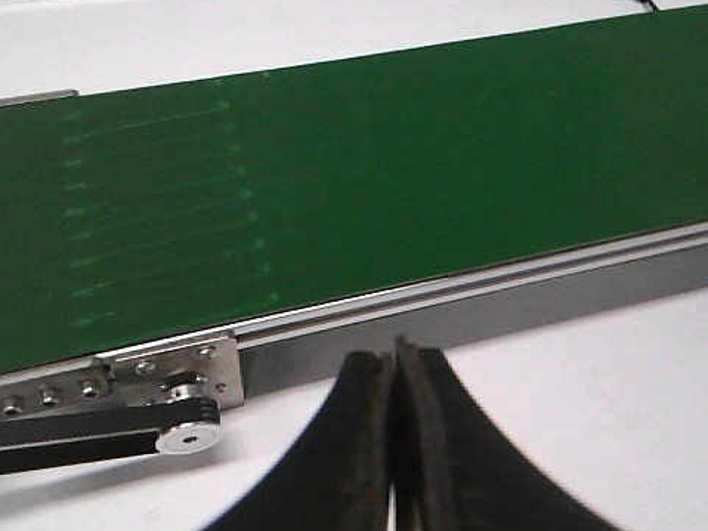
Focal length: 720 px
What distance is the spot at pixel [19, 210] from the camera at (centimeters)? roughly 33.2 cm
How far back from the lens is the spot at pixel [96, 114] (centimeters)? roughly 36.6 cm
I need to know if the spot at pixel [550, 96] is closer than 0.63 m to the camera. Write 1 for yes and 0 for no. 1
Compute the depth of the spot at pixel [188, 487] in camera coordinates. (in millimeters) roughly 336 mm
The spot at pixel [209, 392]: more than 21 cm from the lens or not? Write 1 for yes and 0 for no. 1
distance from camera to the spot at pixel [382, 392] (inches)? roughly 4.2 in
